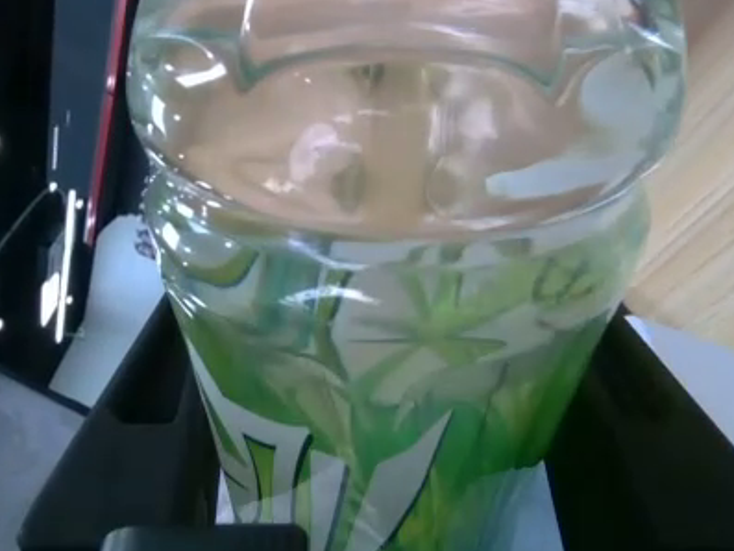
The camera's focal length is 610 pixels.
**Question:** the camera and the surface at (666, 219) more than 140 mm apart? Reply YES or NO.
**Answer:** YES.

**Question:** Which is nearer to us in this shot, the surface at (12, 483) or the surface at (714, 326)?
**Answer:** The surface at (714, 326).

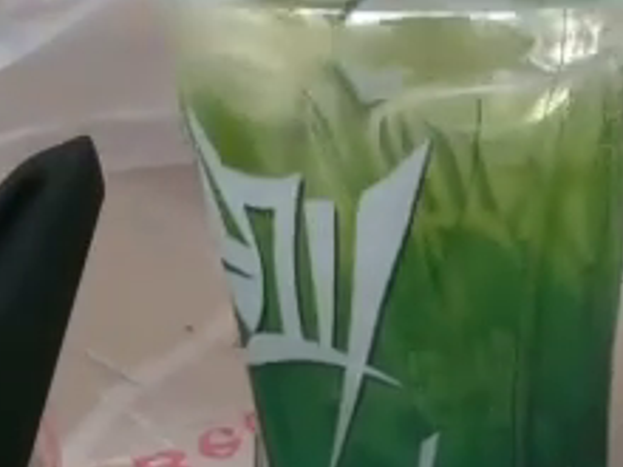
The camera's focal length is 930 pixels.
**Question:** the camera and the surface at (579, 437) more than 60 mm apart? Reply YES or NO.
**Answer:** YES.

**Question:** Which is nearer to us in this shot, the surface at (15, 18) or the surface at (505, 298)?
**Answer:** The surface at (505, 298).

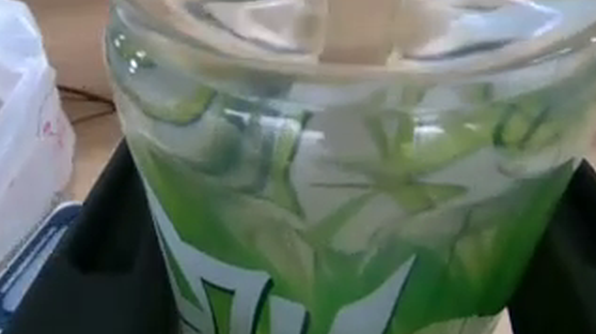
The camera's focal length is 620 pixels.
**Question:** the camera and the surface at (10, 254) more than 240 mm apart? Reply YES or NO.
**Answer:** YES.

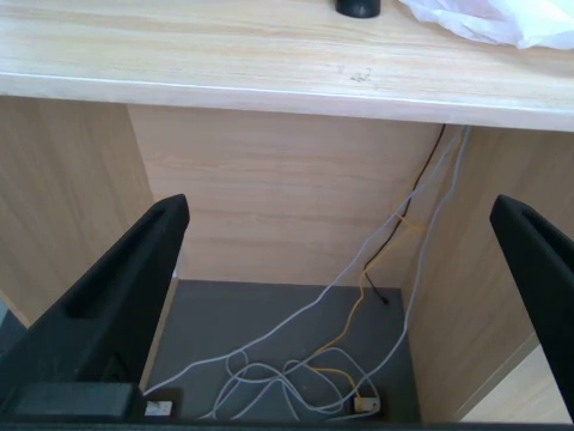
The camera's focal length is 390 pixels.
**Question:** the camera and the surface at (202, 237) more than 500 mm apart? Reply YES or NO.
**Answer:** YES.

